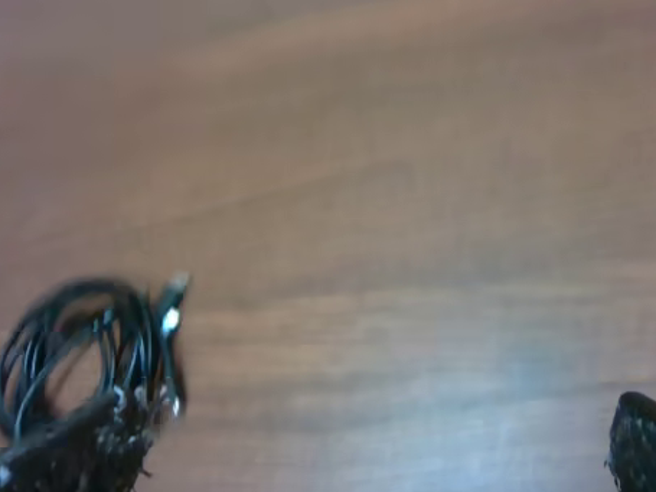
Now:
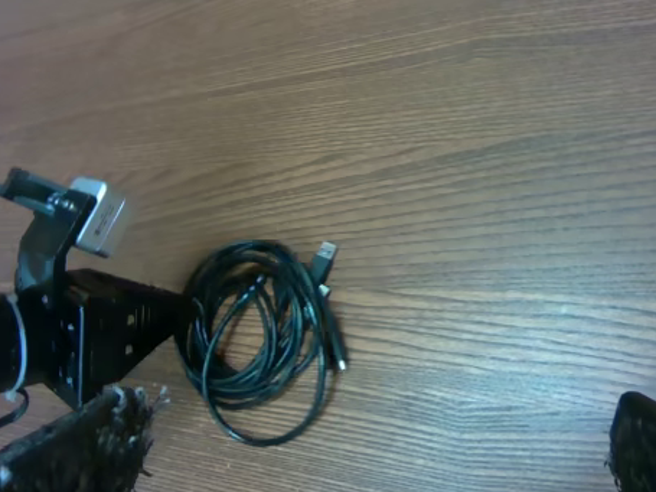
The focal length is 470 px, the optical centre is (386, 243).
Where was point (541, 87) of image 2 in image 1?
[391, 122]
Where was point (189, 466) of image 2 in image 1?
out of view
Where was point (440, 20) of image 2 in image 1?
[304, 77]
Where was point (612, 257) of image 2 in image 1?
[457, 252]
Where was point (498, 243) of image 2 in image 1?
[356, 251]
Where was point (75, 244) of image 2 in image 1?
out of view
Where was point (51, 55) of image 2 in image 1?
out of view
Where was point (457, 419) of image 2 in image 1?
[320, 422]
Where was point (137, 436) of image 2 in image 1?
on the gripper
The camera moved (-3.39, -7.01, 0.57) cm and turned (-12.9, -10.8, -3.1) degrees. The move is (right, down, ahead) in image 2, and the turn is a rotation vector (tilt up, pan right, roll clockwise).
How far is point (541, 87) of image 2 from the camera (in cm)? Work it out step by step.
Match in image 1: (391, 122)
Lens distortion: small
With the camera's turn undone = (391, 122) rotated by (12.9, 10.8, 3.1) degrees = (496, -1)
Disparity in y = -1 − 87 = -88 px
Pixels from centre = -1 − 243 = -244 px
Depth = (focal length × move down − pixels from centre × move ahead) ÷ disparity = (470 × (-7.01) − (-244) × 0.57) ÷ (-88) = (-3294.7 − (-139.08)) ÷ (-88) = -3155.62 ÷ (-88) = 35.9 cm
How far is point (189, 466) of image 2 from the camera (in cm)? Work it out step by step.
Match in image 1: out of view, so can't triangulate
Depth ≈ 34.5 cm
